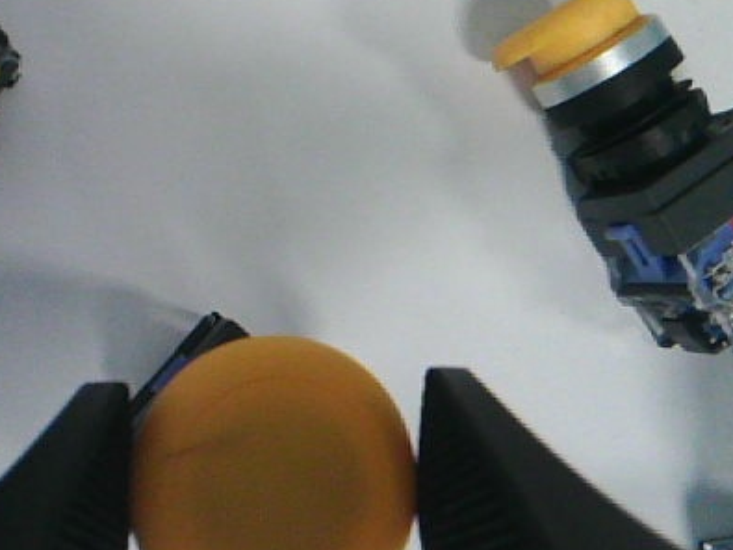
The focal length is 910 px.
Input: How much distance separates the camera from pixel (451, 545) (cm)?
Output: 10.8 cm or so.
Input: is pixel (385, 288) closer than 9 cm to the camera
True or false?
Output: false
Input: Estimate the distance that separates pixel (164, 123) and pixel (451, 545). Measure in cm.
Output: About 12.4 cm apart.
